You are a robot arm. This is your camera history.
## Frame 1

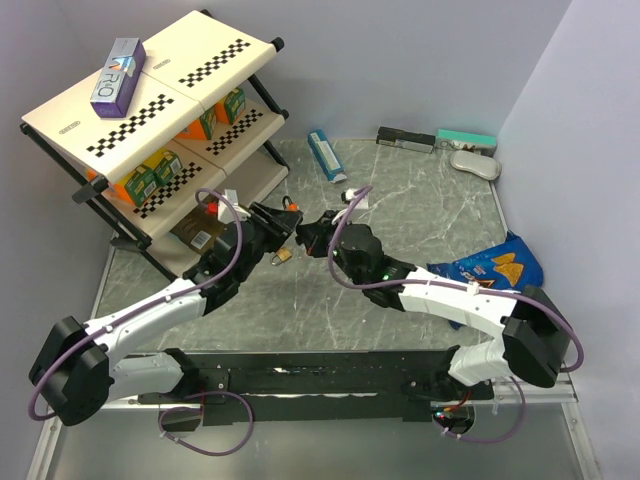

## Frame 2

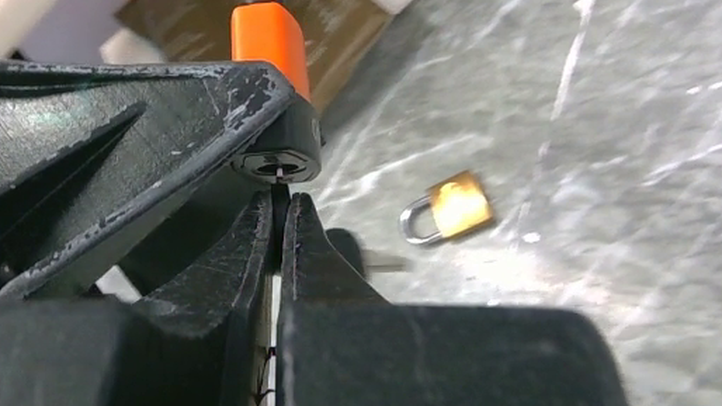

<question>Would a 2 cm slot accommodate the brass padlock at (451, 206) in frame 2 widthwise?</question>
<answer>No.</answer>
